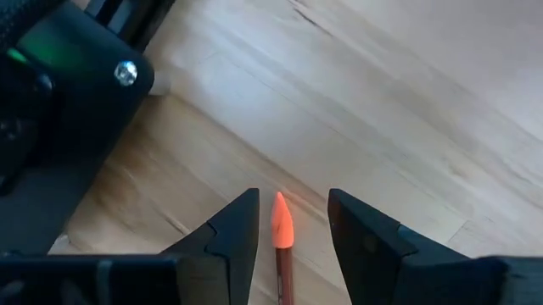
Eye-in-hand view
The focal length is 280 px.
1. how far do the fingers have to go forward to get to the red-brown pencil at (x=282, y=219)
Looks like 0.013 meters.
